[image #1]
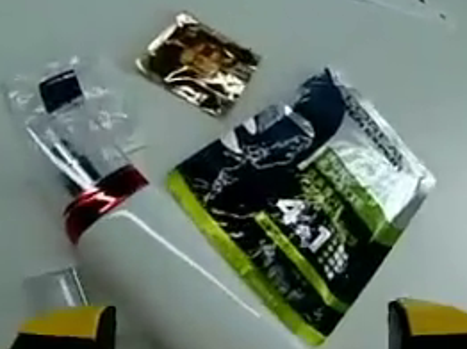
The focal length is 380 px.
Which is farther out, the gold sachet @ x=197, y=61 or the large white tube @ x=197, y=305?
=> gold sachet
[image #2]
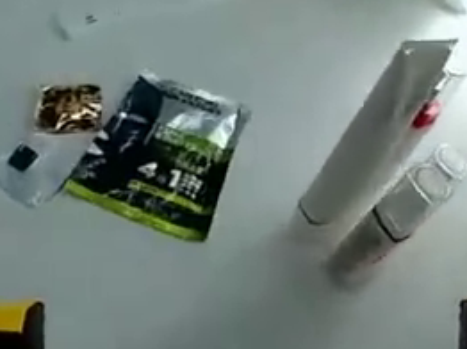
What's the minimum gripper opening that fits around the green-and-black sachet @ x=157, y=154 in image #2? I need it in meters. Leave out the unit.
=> 0.114
